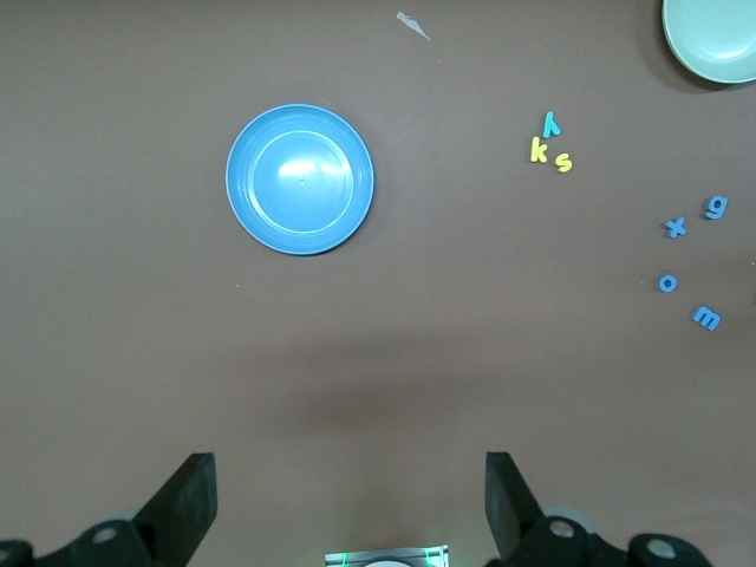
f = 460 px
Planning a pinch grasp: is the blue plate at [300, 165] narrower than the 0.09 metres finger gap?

no

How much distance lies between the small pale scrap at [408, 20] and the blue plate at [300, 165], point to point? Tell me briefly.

My estimate is 0.240 metres.

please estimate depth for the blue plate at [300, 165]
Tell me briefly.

Depth: 0.625 metres.

